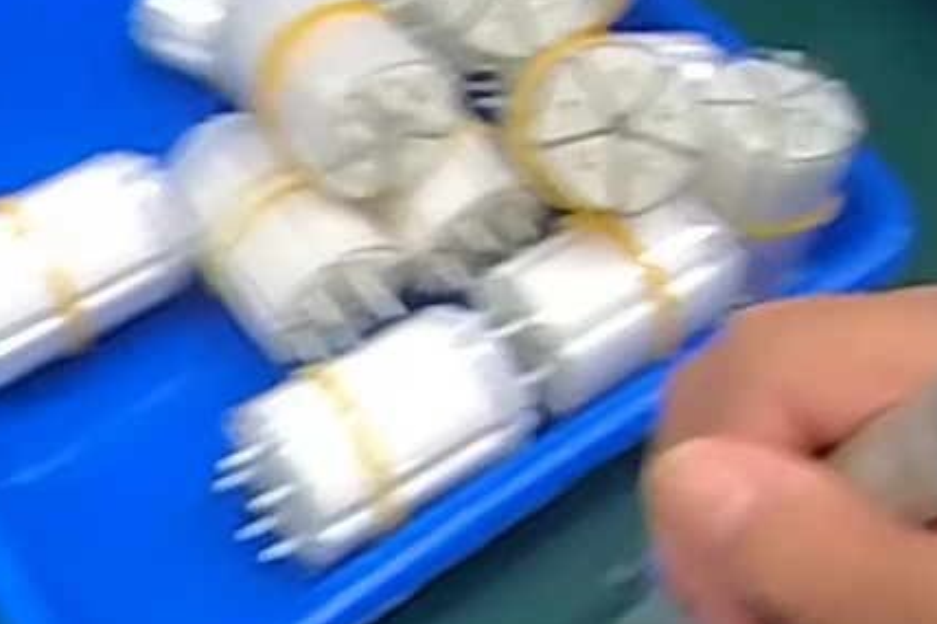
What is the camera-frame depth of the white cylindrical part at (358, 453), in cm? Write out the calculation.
Opposite edges: (241, 538), (524, 374)
Physical span across the view ≈ 7.2 cm
Span in pixels = √((524 - 241)² + (538 - 374)²) = 327 px
Focal length ≈ 1520 px
Depth = focal length × physical span / span in pixels = 1520 × 7.2 / 327 = 33.5 cm
